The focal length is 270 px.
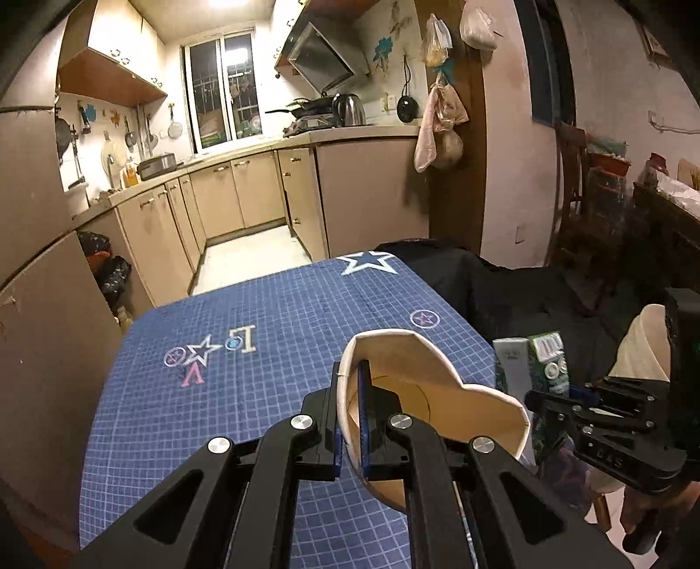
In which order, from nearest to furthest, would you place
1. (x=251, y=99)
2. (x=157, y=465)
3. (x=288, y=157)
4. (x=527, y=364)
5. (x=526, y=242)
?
(x=527, y=364), (x=157, y=465), (x=526, y=242), (x=288, y=157), (x=251, y=99)

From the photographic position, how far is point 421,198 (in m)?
1.135

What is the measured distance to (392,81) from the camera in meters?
1.060

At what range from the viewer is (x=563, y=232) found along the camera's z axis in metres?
1.102

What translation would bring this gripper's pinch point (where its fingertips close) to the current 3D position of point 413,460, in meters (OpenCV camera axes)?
(0.016, 0.006, -0.073)

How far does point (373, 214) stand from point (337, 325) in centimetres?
82.4

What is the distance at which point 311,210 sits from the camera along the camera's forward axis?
1168 mm

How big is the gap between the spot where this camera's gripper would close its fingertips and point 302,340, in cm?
23.5

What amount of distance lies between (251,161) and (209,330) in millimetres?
2158

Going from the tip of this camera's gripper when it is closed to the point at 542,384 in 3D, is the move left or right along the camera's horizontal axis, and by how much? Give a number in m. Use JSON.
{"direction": "right", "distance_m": 0.142}

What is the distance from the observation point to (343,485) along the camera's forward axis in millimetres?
193

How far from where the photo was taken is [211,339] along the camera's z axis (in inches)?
14.71

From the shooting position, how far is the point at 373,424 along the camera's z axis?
0.246 ft

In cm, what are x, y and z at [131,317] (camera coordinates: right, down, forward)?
(-92.1, 8.7, 86.2)

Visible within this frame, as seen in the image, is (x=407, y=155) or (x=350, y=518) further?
(x=407, y=155)

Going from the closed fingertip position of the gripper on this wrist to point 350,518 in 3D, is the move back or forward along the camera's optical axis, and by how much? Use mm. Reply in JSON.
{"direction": "forward", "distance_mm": 35}

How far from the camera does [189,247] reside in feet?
5.387

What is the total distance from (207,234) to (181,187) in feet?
2.217

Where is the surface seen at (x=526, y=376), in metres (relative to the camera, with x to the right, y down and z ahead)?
(0.134, 0.060, 0.165)

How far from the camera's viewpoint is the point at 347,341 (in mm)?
347

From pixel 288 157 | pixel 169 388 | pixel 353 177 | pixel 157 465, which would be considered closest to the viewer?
pixel 157 465

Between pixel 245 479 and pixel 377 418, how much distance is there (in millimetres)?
45

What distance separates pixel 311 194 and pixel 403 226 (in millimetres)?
435

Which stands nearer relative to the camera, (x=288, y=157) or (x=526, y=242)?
(x=526, y=242)

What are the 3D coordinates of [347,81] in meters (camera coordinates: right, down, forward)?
(-0.012, -1.458, 1.388)

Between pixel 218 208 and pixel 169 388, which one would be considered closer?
pixel 169 388

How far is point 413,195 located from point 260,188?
1.619 meters
